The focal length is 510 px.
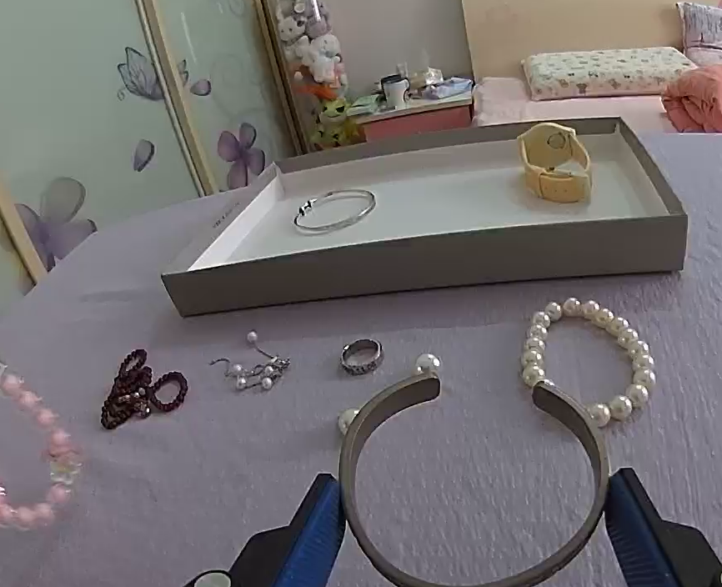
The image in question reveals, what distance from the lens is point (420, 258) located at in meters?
0.276

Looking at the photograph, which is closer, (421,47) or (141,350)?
(141,350)

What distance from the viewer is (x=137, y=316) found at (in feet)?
1.249

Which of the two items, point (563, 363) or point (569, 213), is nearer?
point (563, 363)

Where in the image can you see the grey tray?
(428, 273)

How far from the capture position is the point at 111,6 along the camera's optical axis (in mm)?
1267

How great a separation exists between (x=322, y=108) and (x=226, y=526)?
7.233 feet

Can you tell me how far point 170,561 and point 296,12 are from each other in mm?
2205

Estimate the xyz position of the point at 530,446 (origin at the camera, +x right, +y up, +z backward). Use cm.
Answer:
(6.3, -5.8, -18.0)

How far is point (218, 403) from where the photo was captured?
259 millimetres

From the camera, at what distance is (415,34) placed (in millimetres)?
2092

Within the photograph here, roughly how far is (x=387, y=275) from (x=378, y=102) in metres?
1.965

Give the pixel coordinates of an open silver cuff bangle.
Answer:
(468, 519)

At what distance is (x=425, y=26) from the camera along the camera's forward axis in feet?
6.757

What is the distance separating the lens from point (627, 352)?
0.204 m

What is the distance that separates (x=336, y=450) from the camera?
0.685 feet

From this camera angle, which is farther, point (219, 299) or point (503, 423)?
point (219, 299)

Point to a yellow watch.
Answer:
[552, 160]

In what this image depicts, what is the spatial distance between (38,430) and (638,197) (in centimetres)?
44.4

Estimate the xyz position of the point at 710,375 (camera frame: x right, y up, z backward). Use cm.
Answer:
(14.5, -3.2, -17.7)
